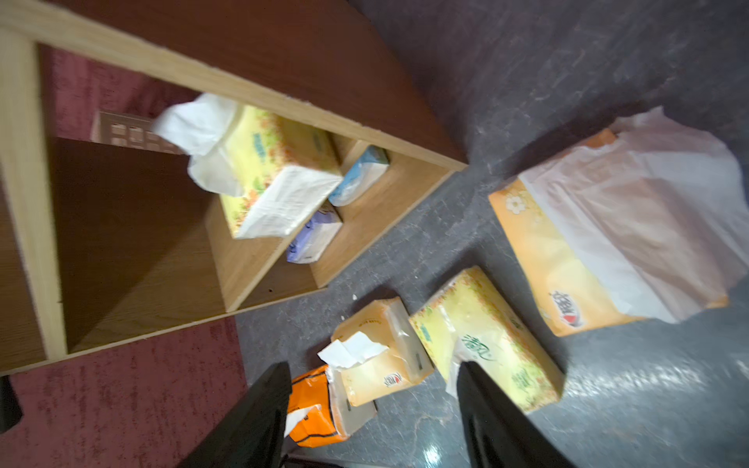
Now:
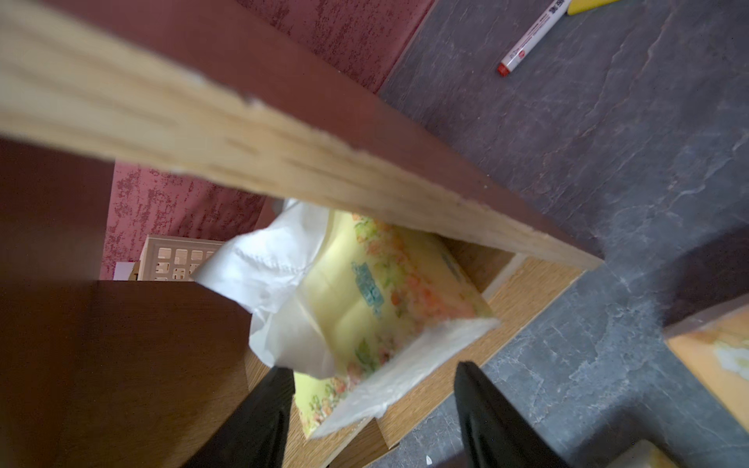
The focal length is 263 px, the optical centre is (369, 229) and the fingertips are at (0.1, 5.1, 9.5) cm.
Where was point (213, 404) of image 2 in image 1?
[181, 244]
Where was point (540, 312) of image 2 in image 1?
[432, 190]
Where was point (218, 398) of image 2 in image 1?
[185, 241]
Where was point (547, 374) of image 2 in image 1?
[433, 232]
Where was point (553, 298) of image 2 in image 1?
[441, 179]
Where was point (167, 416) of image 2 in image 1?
[146, 247]
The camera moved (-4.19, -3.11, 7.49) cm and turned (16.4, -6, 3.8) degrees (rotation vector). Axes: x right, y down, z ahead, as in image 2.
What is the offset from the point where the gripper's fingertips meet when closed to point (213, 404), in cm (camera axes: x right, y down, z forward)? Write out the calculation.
Match in image 1: (181, 244)
Lens distortion: small, but non-square pixels can throw off triangulation
Estimated depth ≈ 26.4 cm
Right of the camera ≈ -15.7 cm
Down from the camera ≈ 16.5 cm
Offset = (right, down, depth) - fingertips = (-15.7, 16.5, 26.4) - (0.1, 5.1, 9.5) = (-15.8, 11.4, 16.9) cm
Would closing now pinch that exact spot? no
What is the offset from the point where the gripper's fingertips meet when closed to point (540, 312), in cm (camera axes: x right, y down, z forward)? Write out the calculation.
Match in image 1: (432, 190)
Lens distortion: small
Corrected for the turn = (432, 190) rotated by (-16.4, 6, -3.8) degrees = (462, 261)
Disparity in x = 462 - 540 = -78 px
Pixels from centre = 462 - 369 = 93 px
Depth = (focal length × move right - pixels from centre × move ahead) / disparity = (263 × (-4.19) - 93 × 7.49) / (-78) = (-1101.97 - 696.57) / (-78) = -1798.54 / (-78) = 23.1 cm
Right of the camera ≈ 15.0 cm
Down from the camera ≈ 6.8 cm
Offset = (right, down, depth) - fingertips = (15.0, 6.8, 23.1) - (0.1, 5.1, 9.5) = (14.9, 1.7, 13.6) cm
Would closing now pinch that exact spot? no
